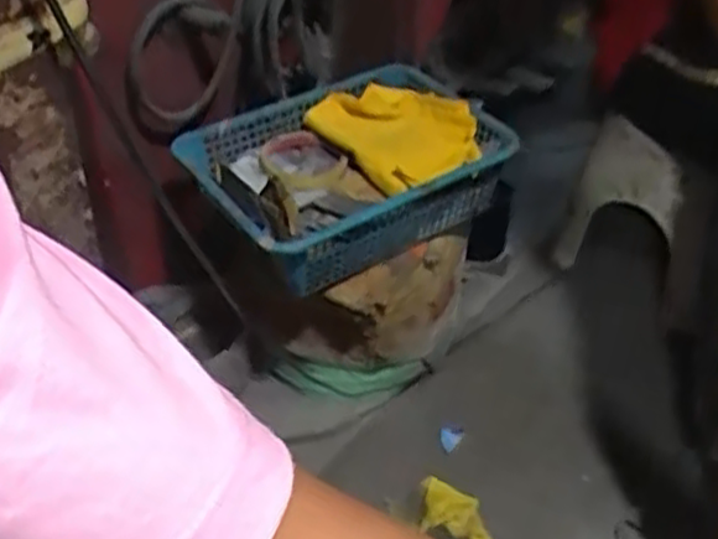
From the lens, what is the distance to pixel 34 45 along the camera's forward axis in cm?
45.2

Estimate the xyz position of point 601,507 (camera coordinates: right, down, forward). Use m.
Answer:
(0.244, 0.240, 0.838)

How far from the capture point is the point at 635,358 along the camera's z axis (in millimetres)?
1095

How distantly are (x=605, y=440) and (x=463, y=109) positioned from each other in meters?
0.45

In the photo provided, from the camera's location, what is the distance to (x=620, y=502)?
82.7cm

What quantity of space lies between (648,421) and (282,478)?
837 millimetres

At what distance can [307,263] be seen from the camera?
78.8cm

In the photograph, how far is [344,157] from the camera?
35.82 inches

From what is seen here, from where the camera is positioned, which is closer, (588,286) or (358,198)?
(358,198)

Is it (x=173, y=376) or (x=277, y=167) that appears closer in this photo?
(x=173, y=376)

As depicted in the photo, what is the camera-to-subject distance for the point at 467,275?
1177mm

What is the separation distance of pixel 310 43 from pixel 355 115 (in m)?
0.10

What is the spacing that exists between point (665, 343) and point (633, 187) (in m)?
0.21

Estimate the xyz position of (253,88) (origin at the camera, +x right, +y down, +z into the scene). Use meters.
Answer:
(-0.124, -0.212, 0.977)

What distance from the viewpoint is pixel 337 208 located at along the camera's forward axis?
85.5 cm

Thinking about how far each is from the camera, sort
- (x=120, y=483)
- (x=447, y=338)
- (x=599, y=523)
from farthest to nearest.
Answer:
(x=447, y=338) → (x=599, y=523) → (x=120, y=483)

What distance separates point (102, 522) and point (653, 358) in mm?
987

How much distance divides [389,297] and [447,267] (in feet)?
0.42

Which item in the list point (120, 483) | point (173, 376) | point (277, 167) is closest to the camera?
point (120, 483)

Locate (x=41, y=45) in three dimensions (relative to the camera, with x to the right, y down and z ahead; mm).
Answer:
(-173, -122, 455)

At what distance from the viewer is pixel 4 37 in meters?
0.43

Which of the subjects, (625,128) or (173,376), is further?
(625,128)

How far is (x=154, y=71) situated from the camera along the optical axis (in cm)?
92.5
